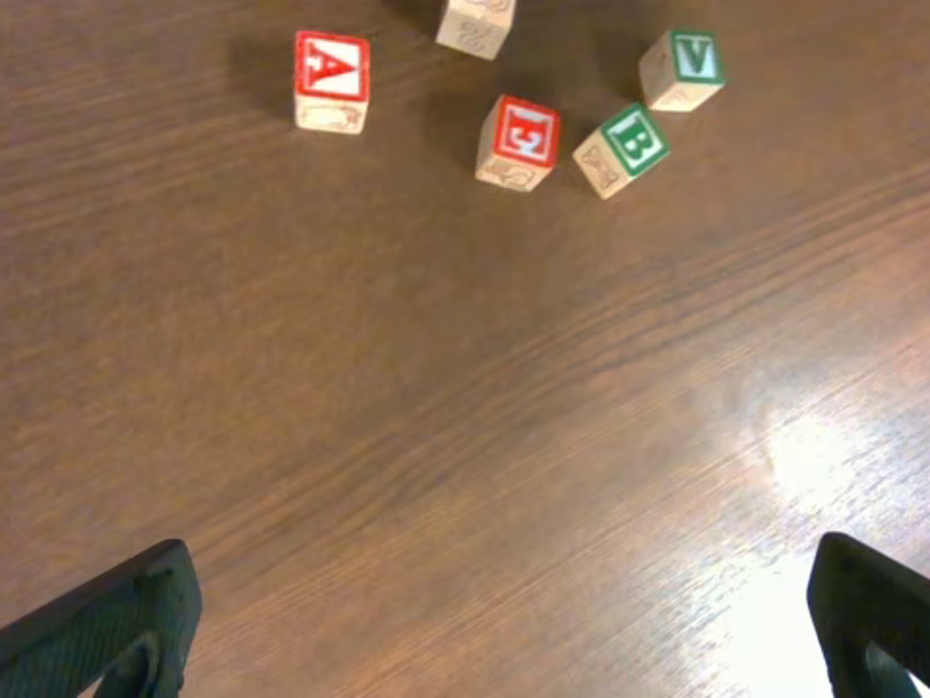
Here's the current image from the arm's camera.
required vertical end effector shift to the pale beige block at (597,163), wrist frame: up 1.7 cm
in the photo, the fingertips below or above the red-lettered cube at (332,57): below
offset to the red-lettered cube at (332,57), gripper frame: left 7.4 cm, up 6.7 cm, forward 22.2 cm
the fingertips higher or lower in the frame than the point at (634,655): higher
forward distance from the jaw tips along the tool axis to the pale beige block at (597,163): 25.6 cm
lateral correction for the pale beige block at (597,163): right 4.5 cm
